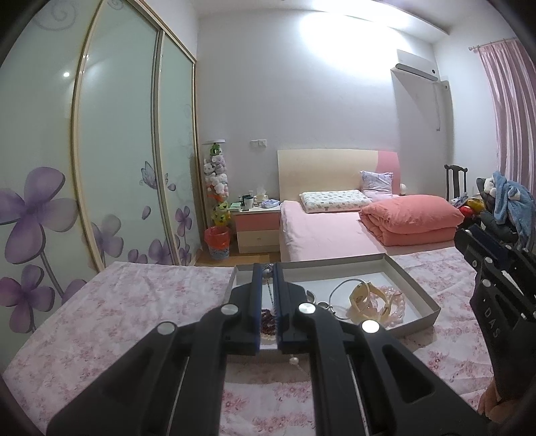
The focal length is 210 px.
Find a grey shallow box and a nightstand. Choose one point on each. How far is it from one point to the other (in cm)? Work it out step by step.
Grey shallow box: pixel (319, 277), depth ≈ 38.5 cm
Nightstand: pixel (257, 224), depth ≈ 198.0 cm
Offset in the image plane ≈ 20.3 cm
Depth offset = 198.0 - 38.5 = 159.5 cm
Total distance = sqrt(offset in the image plane^2 + depth offset^2) = sqrt(20.3^2 + 159.5^2) = 160.8 cm
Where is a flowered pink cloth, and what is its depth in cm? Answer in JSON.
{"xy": [136, 295], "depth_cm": 33.7}
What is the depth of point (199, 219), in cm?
216.0
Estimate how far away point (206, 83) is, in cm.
189.4
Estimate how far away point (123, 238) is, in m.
0.950
